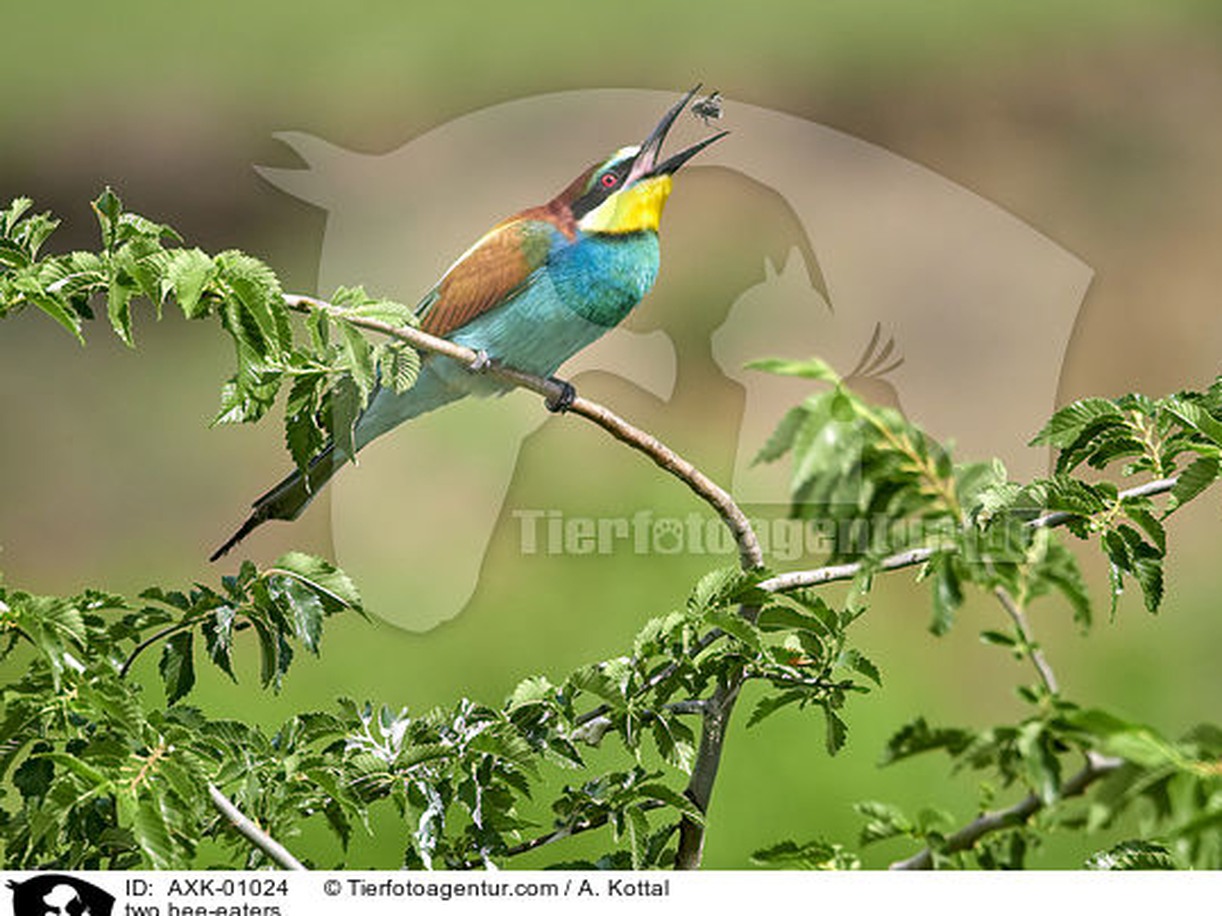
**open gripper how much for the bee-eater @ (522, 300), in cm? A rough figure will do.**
It measures about 6 centimeters.

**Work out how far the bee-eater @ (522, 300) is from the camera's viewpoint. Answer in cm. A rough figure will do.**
It's about 67 centimeters away.

